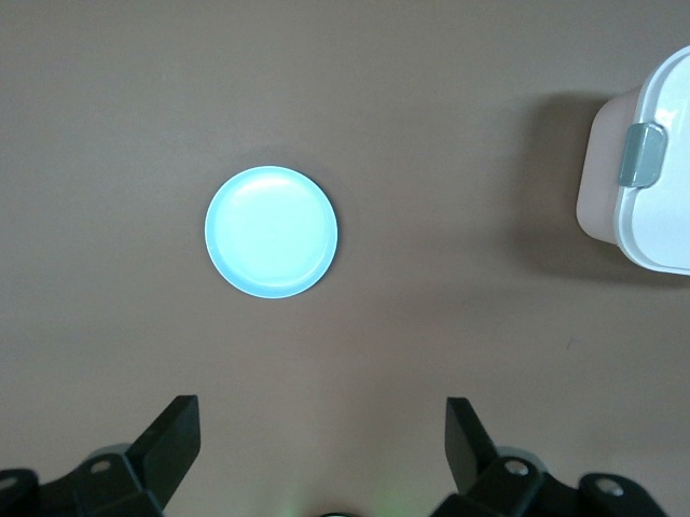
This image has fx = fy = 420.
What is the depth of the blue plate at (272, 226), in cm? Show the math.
Physical span ≈ 18.5 cm
Opposite edges: (271, 166), (271, 297)
Span in the image = 297 − 166 = 131 px
Distance = focal length × physical span / span in the image = 420 × 18.5 / 131 = 59.3 cm
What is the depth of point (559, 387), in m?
0.641
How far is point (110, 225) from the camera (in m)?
0.599
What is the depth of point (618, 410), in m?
0.649
